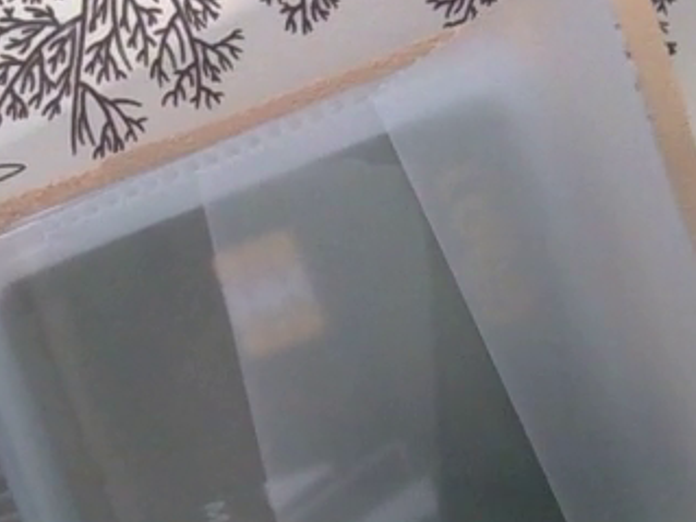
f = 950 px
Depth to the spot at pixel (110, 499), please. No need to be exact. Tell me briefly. Around 11 centimetres.
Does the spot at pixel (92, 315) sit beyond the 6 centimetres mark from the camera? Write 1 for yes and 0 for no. 1
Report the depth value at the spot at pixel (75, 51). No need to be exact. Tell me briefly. It's roughly 11 centimetres from the lens.
